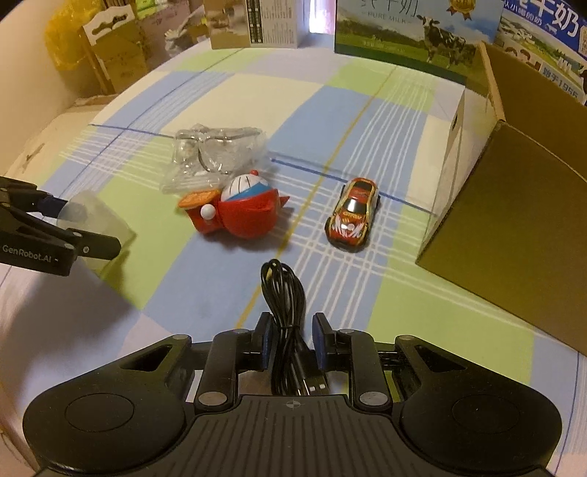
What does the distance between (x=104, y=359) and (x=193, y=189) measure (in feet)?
0.468

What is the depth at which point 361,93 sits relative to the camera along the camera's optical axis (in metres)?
0.310

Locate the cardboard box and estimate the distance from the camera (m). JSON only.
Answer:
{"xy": [514, 228], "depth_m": 0.109}

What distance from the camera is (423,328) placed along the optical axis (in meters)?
0.163

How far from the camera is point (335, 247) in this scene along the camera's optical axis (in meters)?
0.197

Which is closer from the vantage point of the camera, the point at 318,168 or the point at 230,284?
the point at 230,284

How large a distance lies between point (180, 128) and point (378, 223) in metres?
0.249

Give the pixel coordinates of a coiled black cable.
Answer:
[282,293]

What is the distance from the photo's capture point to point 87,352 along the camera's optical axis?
0.511 feet

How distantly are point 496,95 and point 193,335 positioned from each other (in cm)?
22.6

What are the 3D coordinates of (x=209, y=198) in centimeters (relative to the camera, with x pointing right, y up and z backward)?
(-5.5, 3.7, -17.3)

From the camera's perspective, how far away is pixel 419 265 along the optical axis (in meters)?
0.185

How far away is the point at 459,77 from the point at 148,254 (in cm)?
52.8

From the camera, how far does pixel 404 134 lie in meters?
0.264

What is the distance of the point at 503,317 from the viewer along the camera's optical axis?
0.525 ft

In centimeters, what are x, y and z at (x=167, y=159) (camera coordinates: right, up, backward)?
(-13.1, 10.0, -25.6)

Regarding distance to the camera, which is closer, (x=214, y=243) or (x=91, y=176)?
(x=214, y=243)

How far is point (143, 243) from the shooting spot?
0.204m

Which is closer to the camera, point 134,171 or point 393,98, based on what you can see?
point 134,171

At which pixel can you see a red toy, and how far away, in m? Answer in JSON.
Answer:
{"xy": [239, 217], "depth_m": 0.173}
